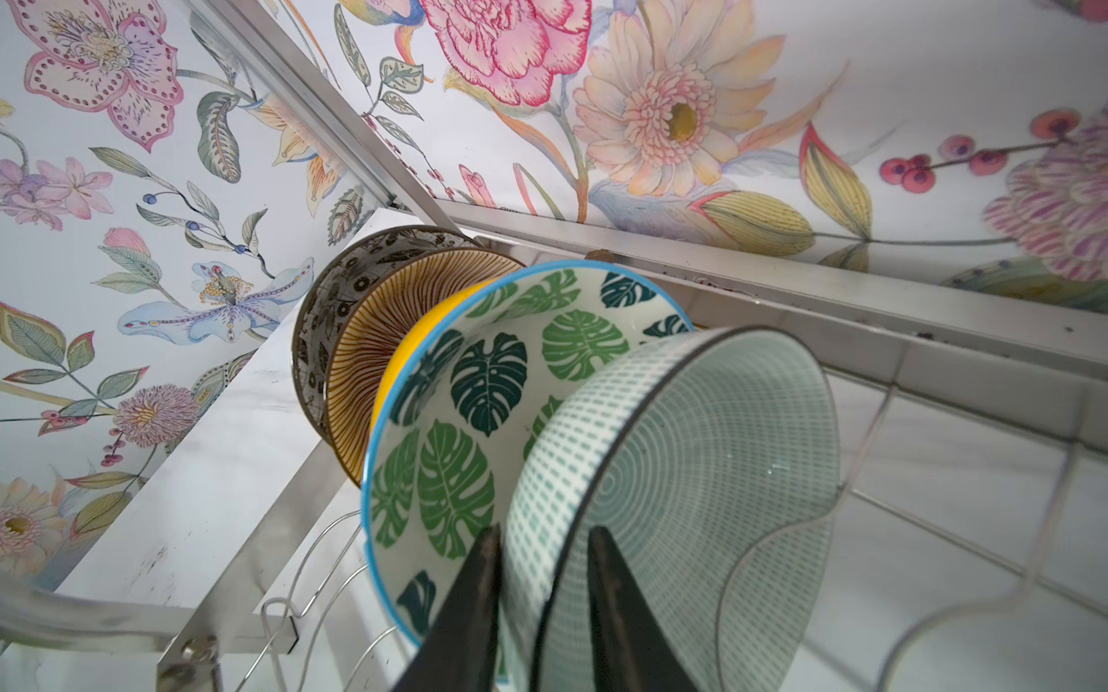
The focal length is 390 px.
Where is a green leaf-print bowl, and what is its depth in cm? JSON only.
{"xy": [517, 347], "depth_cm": 15.2}
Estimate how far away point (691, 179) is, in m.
0.24
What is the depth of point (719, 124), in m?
0.20
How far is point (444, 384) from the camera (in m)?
0.13
